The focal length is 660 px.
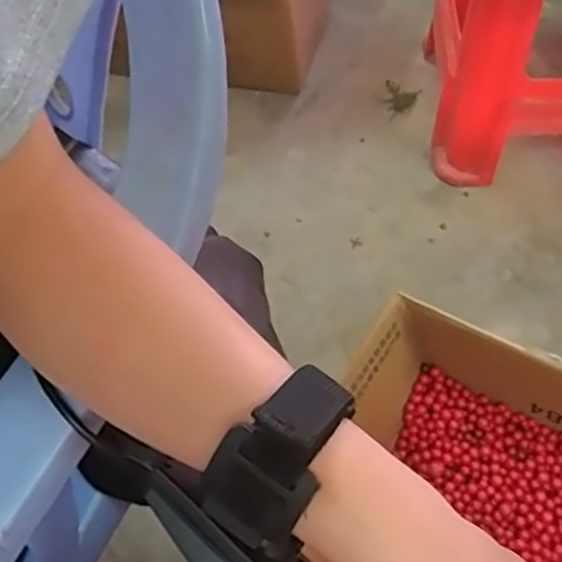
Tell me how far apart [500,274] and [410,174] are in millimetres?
228

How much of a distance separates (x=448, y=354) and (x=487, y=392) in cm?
4.2

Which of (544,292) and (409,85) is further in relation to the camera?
(409,85)

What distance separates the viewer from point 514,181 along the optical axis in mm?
1028

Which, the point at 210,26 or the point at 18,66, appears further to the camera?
the point at 210,26

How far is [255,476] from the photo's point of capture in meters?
0.220

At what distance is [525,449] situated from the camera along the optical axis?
47.7 cm

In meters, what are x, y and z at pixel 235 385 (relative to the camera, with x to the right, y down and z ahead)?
(-0.015, 0.035, 0.233)

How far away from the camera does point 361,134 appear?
1.126 m

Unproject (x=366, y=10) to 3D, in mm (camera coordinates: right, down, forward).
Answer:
(179, -566, 1315)

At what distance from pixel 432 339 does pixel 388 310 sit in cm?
4.2

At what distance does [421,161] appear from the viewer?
3.571 feet

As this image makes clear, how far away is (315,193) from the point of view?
1.077 meters

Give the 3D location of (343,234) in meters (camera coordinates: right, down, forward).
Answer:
(0.101, -0.075, 1.031)

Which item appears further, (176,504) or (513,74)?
(513,74)

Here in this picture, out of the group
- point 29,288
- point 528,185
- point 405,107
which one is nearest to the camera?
point 29,288

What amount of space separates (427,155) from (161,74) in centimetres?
85.8

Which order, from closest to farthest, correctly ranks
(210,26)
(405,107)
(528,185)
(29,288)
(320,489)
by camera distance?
1. (320,489)
2. (29,288)
3. (210,26)
4. (528,185)
5. (405,107)

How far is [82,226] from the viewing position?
0.245 metres

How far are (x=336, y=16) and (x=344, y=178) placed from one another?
0.448 meters

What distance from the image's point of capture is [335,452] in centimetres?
22.5

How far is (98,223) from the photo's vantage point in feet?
0.816

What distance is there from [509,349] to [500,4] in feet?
1.871
